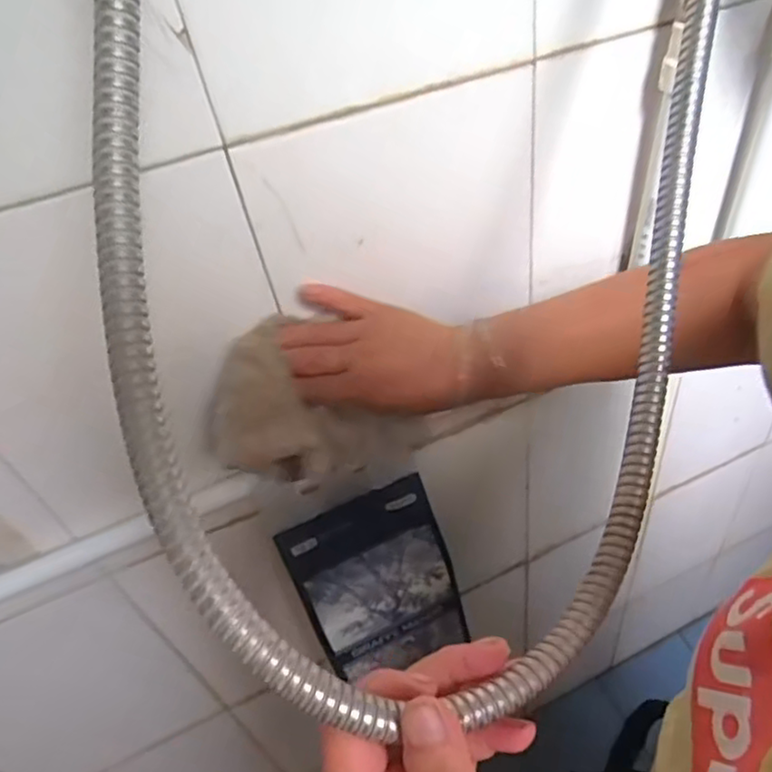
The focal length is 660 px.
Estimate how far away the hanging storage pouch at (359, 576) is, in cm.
62.3
